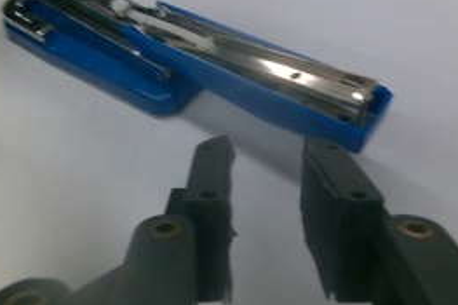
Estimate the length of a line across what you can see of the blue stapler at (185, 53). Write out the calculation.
True span ≈ 4.6 cm
Opposite edges: (161, 114), (200, 17)
Span in pixels = √((200 − 161)² + (114 − 17)²) = 105 px
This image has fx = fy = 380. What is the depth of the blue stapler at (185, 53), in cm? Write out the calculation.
Depth = focal length × true span ÷ span in pixels = 380 × 4.6 ÷ 105 = 16.6 cm
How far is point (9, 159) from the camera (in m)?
0.168
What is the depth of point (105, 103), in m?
0.183
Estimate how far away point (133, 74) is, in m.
0.178
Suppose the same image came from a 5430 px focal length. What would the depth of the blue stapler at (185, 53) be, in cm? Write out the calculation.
Depth = focal length × true span ÷ span in pixels = 5430 × 4.6 ÷ 105 = 237.9 cm
